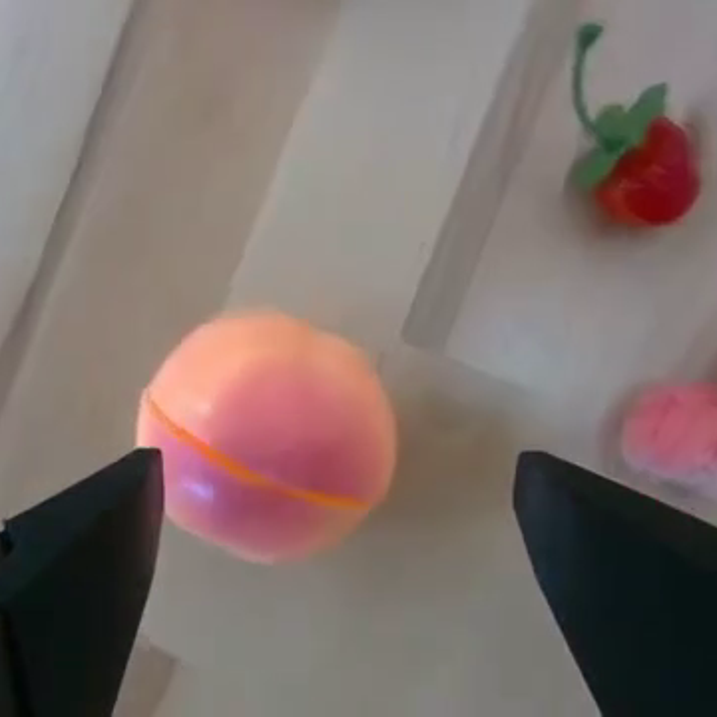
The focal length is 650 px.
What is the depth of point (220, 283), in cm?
17.1
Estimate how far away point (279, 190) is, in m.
0.17
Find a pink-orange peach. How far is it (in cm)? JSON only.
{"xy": [267, 433], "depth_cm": 13.0}
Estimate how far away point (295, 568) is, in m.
0.17
